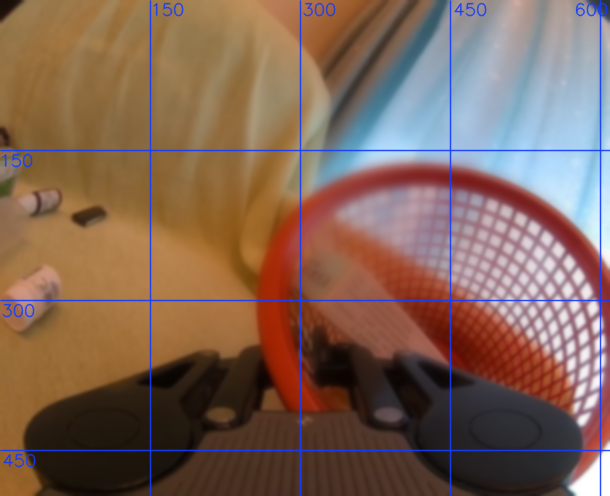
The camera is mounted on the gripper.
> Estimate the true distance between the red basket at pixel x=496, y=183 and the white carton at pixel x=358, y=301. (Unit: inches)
~5.0 in
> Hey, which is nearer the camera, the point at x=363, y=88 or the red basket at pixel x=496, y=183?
The red basket at pixel x=496, y=183
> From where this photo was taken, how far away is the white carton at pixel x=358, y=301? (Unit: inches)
~5.3 in
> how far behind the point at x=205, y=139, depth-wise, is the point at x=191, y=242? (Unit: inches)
~2.6 in
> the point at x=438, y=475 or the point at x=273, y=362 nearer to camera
The point at x=438, y=475
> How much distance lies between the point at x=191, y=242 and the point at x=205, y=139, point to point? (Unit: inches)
~6.4 in
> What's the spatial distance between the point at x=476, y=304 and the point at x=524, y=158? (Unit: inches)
~15.9 in
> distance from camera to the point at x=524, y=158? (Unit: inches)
~16.2 in
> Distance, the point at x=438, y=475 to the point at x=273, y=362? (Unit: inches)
~2.4 in
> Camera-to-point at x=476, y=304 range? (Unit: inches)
~8.9 in
